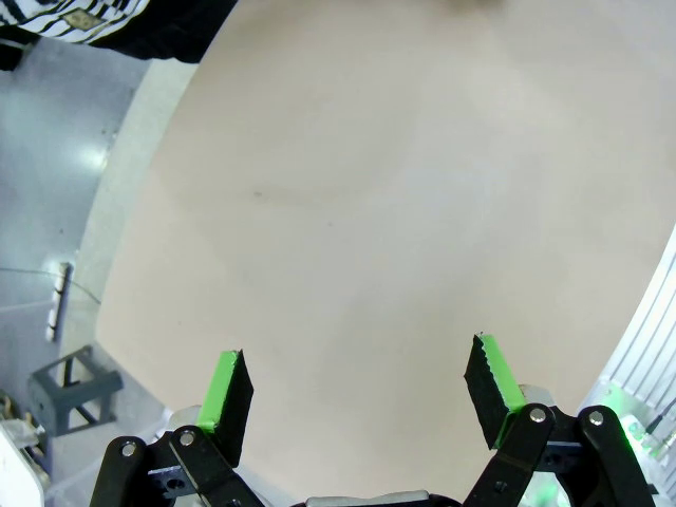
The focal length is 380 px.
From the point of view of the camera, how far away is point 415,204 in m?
0.383

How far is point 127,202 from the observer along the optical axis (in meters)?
1.565

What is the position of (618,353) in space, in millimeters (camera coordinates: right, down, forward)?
(409, 137, 441)

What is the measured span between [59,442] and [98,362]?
1.061 meters

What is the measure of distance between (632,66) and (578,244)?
0.230 meters

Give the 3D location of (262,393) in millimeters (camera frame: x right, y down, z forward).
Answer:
(-91, 162, 439)

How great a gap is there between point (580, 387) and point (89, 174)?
2.083 metres

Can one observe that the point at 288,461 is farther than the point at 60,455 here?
No

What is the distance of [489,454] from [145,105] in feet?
5.934

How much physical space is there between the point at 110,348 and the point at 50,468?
2.946m

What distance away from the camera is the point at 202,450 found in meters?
0.086

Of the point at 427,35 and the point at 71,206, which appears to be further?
the point at 71,206

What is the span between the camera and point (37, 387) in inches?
53.36

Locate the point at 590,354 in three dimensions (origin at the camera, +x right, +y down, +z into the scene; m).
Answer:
(0.271, 0.102, 0.339)

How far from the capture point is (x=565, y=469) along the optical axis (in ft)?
0.277

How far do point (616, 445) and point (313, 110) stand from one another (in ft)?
1.346

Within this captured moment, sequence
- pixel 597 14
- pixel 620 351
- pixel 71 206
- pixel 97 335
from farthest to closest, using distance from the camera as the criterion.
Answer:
pixel 71 206, pixel 97 335, pixel 620 351, pixel 597 14

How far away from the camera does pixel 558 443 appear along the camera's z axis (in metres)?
0.083

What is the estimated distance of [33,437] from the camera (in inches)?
81.50

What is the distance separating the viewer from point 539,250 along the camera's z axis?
0.352m

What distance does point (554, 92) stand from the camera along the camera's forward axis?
33.7 cm

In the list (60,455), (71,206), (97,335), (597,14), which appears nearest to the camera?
(597,14)

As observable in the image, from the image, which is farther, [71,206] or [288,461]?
[71,206]
